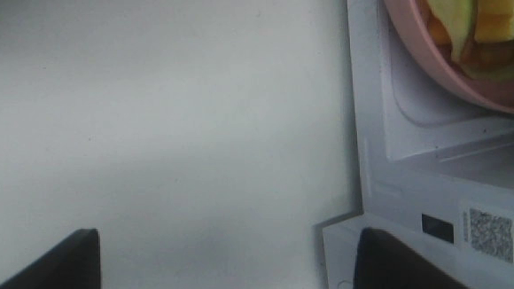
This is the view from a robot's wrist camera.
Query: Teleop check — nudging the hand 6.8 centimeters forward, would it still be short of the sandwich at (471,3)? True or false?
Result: true
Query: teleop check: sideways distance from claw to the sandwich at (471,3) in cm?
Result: From here, 13.7 centimeters right.
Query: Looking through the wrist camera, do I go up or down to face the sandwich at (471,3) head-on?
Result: Up, in the camera frame.
